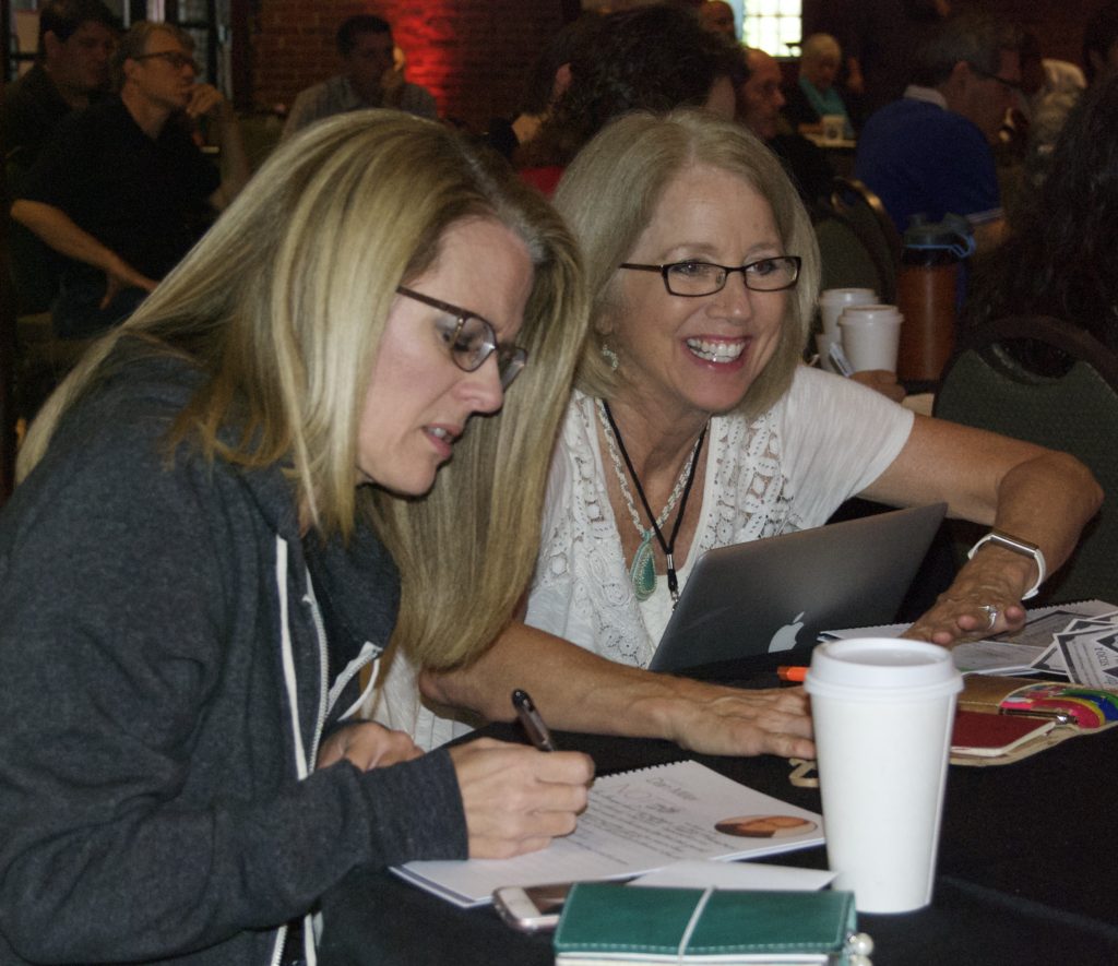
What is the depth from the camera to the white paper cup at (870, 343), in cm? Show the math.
Edges: (870, 304), (870, 372)
Actual span across the view ≈ 13.9 cm
Span in pixels = 372 - 304 = 68 px
Focal length ≈ 1520 px
Depth = focal length * actual span / span in pixels = 1520 * 13.9 / 68 = 310.7 cm
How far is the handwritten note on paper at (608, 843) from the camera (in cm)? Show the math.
Edges: (394, 873), (787, 802)
Actual span across the view ≈ 32.0 cm
Span in pixels = sqrt((787 - 394)^2 + (873 - 802)^2) = 399 px
Depth = focal length * actual span / span in pixels = 1520 * 32.0 / 399 = 121.9 cm
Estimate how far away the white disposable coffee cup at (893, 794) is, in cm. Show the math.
Edges: (883, 638), (883, 915)
Actual span across the view ≈ 19.4 cm
Span in pixels = 915 - 638 = 277 px
Depth = focal length * actual span / span in pixels = 1520 * 19.4 / 277 = 106.5 cm
